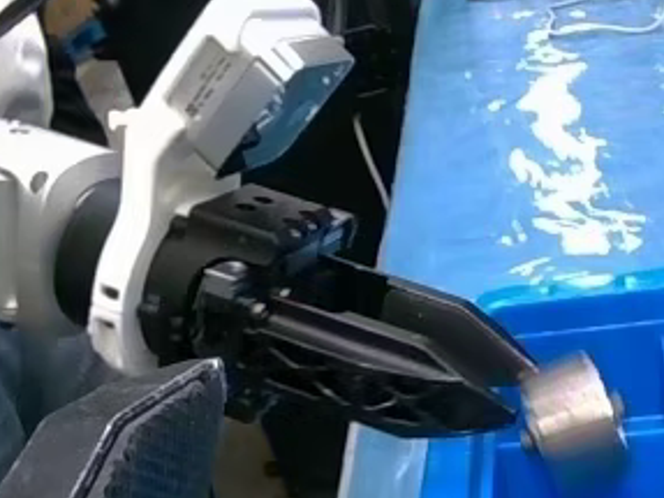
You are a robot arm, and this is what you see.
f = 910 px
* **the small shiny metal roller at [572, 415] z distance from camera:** 23.5 centimetres.
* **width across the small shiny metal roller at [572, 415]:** 2.7 centimetres.
